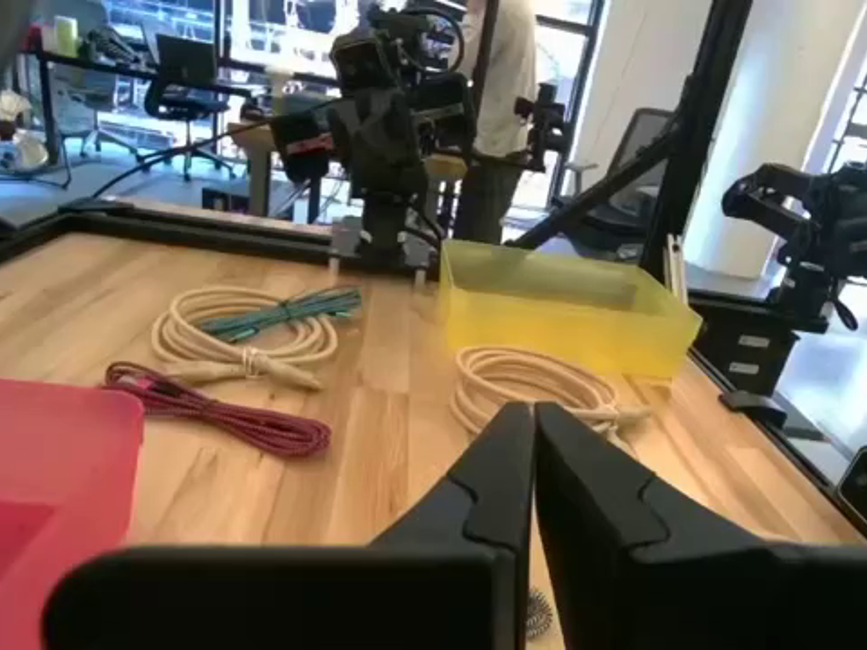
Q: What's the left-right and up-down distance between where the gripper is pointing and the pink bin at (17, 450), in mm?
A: Left by 246 mm; down by 102 mm
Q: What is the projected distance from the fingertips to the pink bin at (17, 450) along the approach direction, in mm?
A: Approximately 158 mm
